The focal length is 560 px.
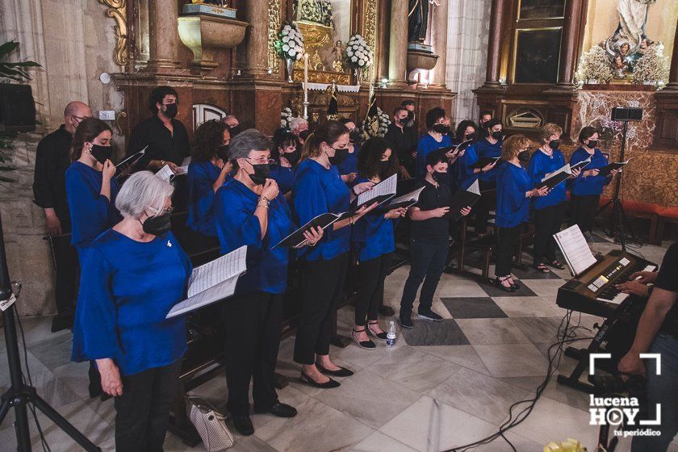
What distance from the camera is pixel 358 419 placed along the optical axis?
12.4ft

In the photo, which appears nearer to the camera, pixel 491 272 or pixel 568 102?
pixel 491 272

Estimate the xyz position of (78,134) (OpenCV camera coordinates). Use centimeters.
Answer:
(-179, -63, 382)

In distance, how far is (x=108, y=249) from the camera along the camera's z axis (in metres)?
2.46

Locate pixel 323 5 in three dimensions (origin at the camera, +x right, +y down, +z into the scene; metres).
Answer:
(-0.27, -3.79, 9.55)

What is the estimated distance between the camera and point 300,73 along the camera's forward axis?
9258mm

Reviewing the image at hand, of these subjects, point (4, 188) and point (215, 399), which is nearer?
point (215, 399)

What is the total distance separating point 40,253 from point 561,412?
485 centimetres

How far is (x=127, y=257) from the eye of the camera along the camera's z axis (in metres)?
2.49

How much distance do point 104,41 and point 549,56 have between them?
29.0 feet

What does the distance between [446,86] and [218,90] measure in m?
6.11

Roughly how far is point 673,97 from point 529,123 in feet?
9.26

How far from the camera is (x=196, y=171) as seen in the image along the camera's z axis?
482cm

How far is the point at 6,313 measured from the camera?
8.89 feet

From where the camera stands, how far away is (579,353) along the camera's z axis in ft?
15.2

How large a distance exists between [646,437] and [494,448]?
1096 millimetres

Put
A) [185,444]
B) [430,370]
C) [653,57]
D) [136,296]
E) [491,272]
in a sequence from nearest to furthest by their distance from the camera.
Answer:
1. [136,296]
2. [185,444]
3. [430,370]
4. [491,272]
5. [653,57]

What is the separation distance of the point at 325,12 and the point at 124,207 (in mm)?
8005

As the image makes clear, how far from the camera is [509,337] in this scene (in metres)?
5.16

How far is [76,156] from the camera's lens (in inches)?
152

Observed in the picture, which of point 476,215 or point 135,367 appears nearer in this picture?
point 135,367

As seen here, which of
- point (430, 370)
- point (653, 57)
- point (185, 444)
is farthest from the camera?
point (653, 57)

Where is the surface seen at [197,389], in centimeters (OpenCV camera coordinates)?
(-106, 122, 415)
